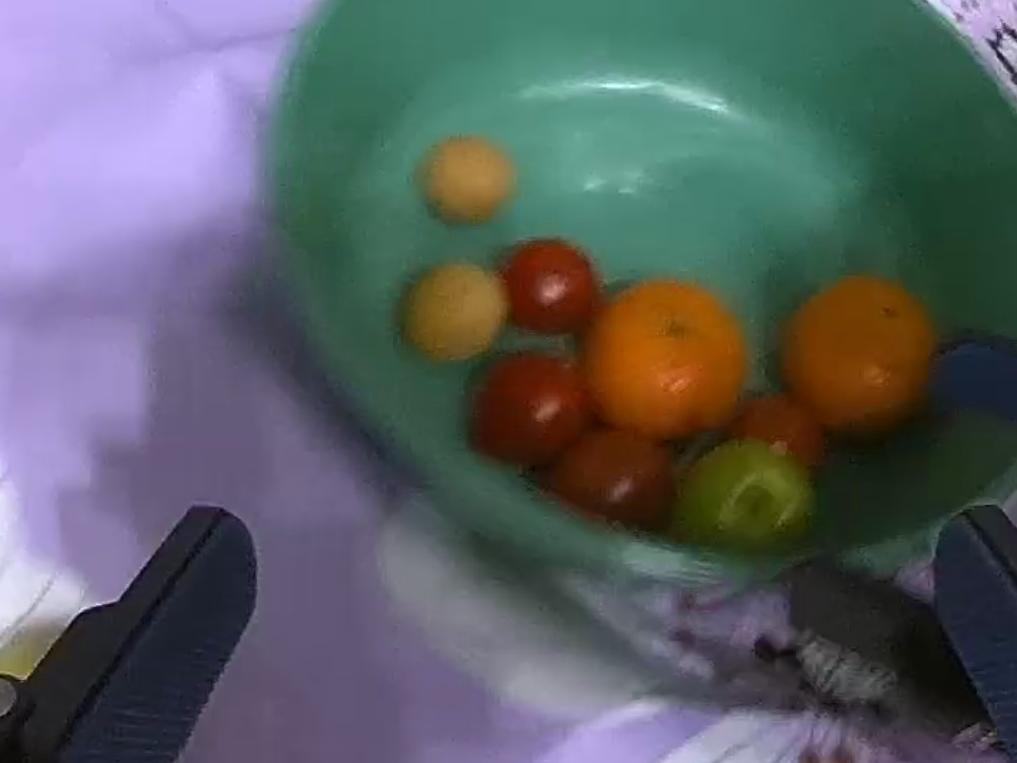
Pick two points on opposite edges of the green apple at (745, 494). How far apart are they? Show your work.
Actual size ≈ 3.1 cm
Edges: (678, 481), (813, 508)
Size in pixels = √((813 − 678)² + (508 − 481)²) = 138 px
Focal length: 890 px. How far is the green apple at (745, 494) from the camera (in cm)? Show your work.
Distance = focal length × actual size ÷ size in pixels = 890 × 3.1 ÷ 138 = 20.0 cm
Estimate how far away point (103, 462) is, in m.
0.179
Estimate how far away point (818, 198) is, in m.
0.296
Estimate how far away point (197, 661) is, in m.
0.091
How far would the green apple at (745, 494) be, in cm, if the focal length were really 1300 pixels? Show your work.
Distance = focal length × actual size ÷ size in pixels = 1300 × 3.1 ÷ 138 = 29.2 cm
